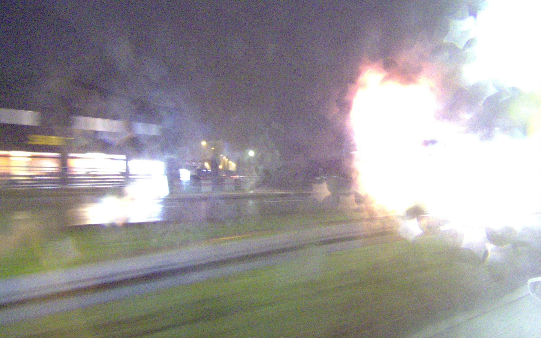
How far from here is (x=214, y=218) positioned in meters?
7.22

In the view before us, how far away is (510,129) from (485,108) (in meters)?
1.49

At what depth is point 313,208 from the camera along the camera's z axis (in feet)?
29.5

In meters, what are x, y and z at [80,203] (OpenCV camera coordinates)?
(-7.02, 1.13, 10.15)

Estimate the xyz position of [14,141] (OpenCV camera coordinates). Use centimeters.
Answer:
(-1830, -201, 1967)

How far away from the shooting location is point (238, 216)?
300 inches

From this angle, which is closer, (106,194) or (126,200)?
(126,200)

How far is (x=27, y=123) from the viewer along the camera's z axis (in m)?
20.2

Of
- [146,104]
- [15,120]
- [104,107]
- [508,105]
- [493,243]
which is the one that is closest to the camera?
[493,243]

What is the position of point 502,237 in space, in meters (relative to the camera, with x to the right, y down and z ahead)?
(4.84, 1.34, 5.85)

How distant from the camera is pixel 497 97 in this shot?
13.6 meters

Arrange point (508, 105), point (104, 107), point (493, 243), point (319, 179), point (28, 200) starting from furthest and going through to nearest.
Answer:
point (319, 179) → point (104, 107) → point (508, 105) → point (28, 200) → point (493, 243)

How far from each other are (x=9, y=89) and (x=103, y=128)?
6075mm

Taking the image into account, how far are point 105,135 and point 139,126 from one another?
2900mm

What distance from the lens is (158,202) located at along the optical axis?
35.2 feet

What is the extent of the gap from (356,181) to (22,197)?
122 ft

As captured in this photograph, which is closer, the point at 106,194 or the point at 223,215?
the point at 223,215

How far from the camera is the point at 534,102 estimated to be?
42.2 ft

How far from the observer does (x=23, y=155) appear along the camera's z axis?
65.7 ft

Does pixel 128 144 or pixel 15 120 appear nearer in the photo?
pixel 15 120

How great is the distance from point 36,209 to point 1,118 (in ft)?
53.4

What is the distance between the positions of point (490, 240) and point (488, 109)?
1139 centimetres

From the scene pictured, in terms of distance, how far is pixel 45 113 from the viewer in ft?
68.2
